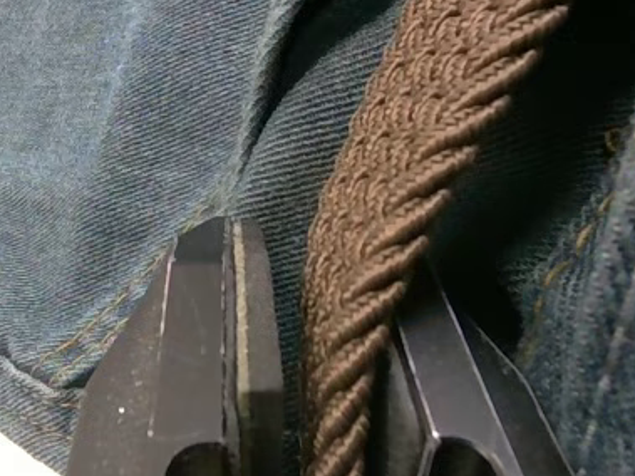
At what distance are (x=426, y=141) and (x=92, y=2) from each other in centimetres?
12.7

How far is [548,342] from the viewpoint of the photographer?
0.245 feet

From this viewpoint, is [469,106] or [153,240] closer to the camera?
[469,106]

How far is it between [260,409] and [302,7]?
0.06 metres

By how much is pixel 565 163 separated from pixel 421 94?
0.02 metres

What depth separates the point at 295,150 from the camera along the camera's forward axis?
9.5cm

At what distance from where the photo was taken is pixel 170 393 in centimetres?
6.1

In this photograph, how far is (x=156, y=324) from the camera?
2.62 inches

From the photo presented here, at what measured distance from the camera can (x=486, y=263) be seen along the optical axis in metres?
0.08

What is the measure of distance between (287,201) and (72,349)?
5.5 cm

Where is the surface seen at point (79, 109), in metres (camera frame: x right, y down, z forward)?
(-0.056, -0.030, 0.148)

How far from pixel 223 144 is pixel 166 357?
0.210 feet

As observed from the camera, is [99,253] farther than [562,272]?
Yes

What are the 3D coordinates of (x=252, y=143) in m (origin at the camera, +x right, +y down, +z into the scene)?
(-0.011, -0.015, 0.107)

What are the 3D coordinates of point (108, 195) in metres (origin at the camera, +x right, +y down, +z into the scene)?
(-0.043, -0.009, 0.131)

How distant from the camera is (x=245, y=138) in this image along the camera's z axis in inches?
4.26

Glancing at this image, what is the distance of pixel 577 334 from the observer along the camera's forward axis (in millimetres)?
72

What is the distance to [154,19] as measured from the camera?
0.13 metres

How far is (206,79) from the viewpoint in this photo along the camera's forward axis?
0.12 meters

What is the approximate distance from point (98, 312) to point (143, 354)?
0.06 meters

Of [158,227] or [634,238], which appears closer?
[634,238]
